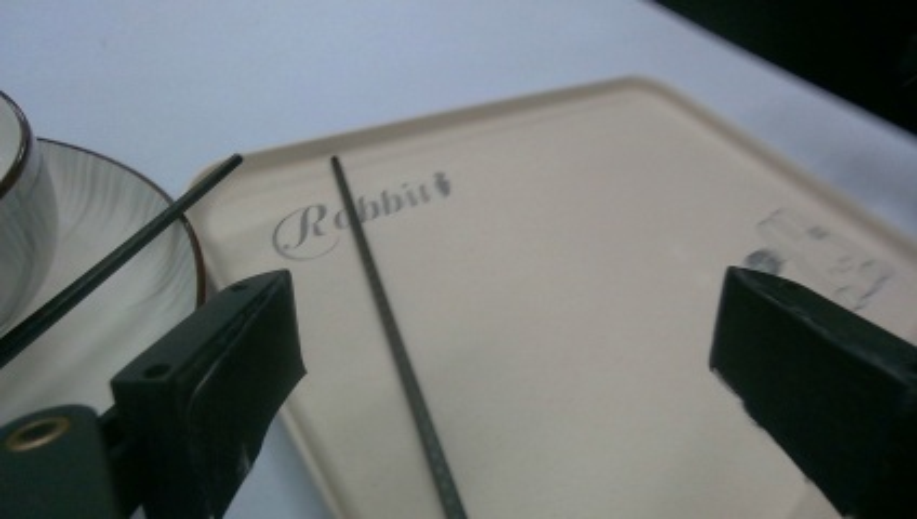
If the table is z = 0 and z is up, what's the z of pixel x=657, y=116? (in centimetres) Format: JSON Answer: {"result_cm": 0}
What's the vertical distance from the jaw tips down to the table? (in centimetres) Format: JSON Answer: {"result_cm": 8}
